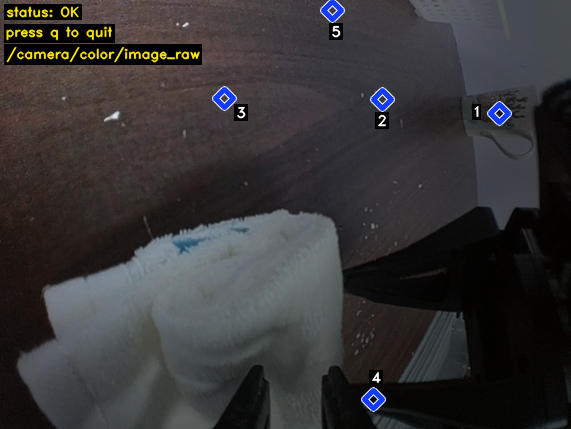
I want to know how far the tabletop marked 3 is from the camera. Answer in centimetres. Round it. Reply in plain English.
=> About 11 centimeters.
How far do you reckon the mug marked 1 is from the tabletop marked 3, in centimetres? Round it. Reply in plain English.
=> Around 48 centimeters, point to point.
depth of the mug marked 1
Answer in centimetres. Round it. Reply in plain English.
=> Maybe 39 centimeters.
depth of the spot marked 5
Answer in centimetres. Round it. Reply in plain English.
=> Maybe 16 centimeters.
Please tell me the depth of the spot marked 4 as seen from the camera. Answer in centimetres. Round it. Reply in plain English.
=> The camera is 9 centimeters from the spot marked 4.
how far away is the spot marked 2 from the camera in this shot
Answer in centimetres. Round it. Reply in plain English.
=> That's 21 centimeters.
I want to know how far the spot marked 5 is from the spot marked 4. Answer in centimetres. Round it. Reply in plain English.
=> It's about 21 centimeters.
